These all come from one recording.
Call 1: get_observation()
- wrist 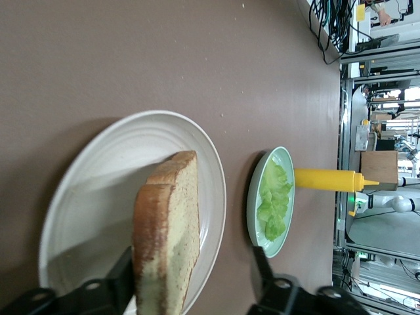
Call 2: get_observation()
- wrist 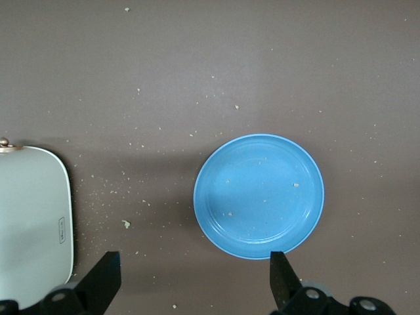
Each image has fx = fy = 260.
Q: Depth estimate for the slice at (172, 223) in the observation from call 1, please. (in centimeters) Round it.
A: about 13 cm
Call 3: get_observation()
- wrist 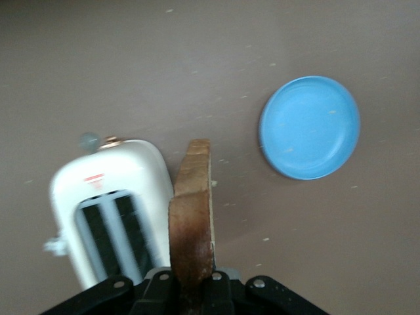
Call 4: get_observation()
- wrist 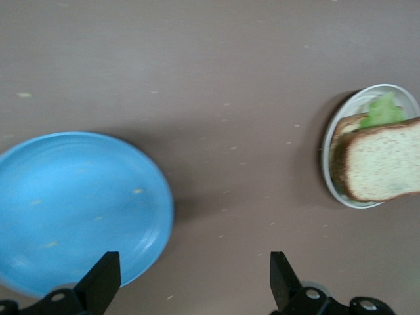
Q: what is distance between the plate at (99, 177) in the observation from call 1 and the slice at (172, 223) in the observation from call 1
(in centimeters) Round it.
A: about 9 cm
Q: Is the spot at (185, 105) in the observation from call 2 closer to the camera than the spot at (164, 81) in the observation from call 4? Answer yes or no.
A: no
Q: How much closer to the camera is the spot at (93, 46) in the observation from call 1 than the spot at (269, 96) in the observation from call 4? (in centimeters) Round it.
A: 16 cm
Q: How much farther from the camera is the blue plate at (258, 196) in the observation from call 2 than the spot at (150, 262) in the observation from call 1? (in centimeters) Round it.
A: 28 cm
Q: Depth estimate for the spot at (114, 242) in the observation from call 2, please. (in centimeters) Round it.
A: about 41 cm
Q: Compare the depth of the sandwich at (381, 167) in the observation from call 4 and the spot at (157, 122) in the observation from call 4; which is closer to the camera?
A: the spot at (157, 122) in the observation from call 4
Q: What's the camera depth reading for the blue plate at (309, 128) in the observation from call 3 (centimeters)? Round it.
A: about 50 cm
